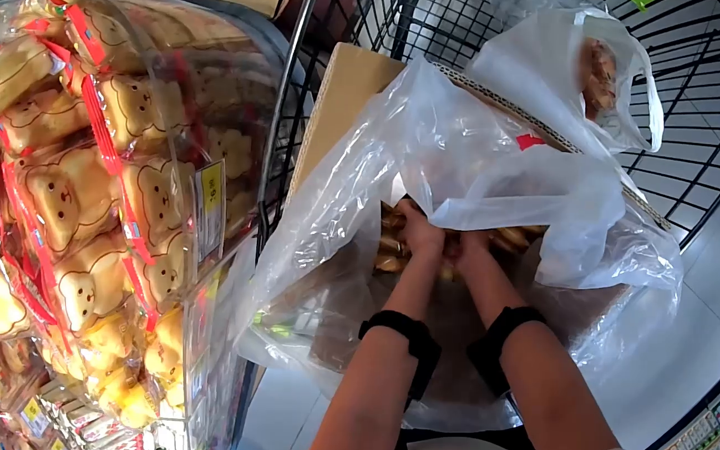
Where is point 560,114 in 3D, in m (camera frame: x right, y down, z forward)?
(0.279, -0.170, 0.413)

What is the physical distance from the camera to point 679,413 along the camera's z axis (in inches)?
55.40

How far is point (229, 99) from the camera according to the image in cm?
29.8

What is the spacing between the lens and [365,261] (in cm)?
47.6

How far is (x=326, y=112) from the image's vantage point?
259 mm

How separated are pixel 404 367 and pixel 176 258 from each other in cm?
21.3

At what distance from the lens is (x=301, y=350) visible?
1.214 feet

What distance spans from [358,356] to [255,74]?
1.028ft

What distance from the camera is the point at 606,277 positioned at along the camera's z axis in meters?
0.212

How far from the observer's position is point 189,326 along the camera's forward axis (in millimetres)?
289

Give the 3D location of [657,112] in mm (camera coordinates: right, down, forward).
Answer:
(247, -110, 198)

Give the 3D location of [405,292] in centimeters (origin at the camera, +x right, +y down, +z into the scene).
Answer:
(4.6, 6.8, 33.8)

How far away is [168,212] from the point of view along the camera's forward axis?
20.9 cm

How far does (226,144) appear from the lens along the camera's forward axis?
11.30 inches

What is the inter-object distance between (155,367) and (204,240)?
16.3 centimetres
